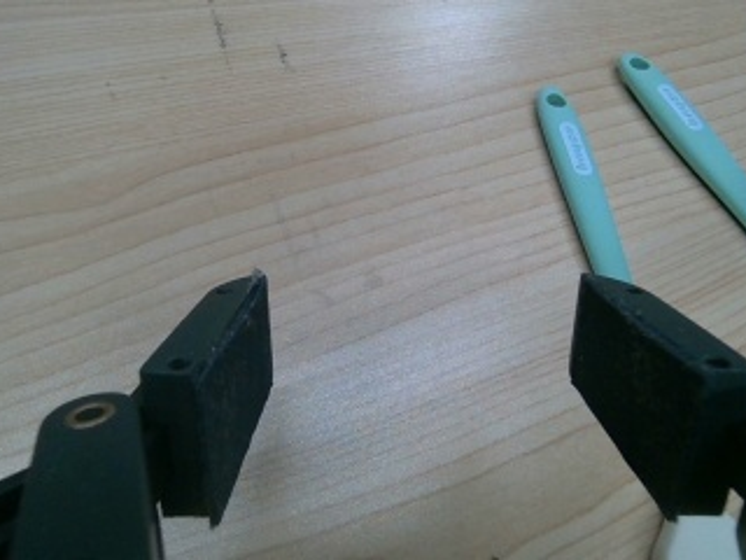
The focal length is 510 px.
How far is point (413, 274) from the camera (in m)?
0.158
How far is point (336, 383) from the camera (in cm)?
14.0
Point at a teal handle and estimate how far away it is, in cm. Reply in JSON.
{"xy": [572, 157], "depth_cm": 17.8}
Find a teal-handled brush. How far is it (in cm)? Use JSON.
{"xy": [677, 120], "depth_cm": 19.3}
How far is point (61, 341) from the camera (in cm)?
13.8
